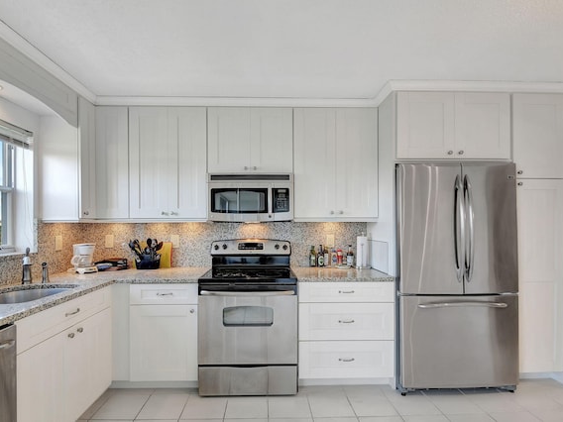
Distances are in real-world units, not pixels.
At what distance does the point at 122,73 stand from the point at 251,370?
2444mm

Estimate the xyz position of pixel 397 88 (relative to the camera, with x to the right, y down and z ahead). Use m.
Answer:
(0.91, -0.96, 2.68)

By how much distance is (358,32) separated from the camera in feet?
6.45

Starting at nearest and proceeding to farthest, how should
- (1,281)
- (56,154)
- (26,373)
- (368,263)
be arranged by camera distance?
(26,373)
(1,281)
(56,154)
(368,263)

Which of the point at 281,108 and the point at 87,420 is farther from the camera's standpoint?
the point at 281,108

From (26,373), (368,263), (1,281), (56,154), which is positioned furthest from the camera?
(368,263)

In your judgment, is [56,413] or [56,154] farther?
[56,154]

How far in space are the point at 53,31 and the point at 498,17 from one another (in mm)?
2477

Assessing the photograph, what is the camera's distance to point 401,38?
2044 mm

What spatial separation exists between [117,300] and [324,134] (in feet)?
7.31

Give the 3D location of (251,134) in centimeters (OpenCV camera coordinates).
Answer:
(-27, -68, 299)

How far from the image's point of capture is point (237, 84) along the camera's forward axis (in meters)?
2.66

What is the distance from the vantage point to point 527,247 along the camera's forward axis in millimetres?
2793

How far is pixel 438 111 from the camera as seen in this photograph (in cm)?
272

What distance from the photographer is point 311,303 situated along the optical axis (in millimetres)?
2682

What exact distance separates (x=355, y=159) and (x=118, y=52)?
6.66 ft

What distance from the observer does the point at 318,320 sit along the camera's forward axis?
2.68 m

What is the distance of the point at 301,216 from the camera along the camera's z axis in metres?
3.02

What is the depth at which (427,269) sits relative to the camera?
2.62 metres

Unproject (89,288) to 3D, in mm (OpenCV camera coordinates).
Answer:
(-1309, 531, 2242)

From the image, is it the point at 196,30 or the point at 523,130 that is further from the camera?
the point at 523,130

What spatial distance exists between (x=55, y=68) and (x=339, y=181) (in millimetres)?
2358

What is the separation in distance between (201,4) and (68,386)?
2.30 meters
